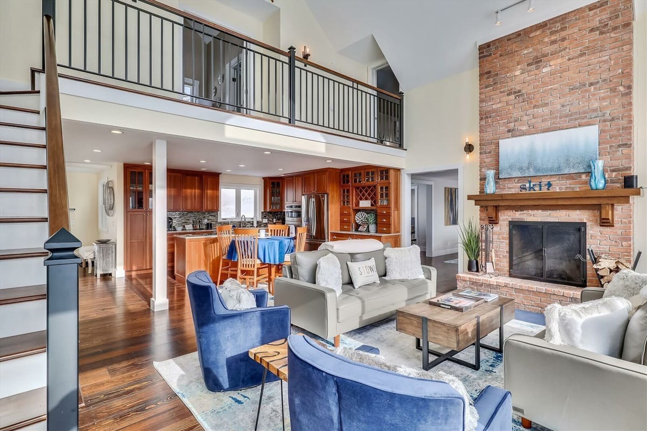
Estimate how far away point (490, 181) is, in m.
4.969
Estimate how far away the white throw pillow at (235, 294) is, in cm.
245.5
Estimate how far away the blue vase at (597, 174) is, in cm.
393.8
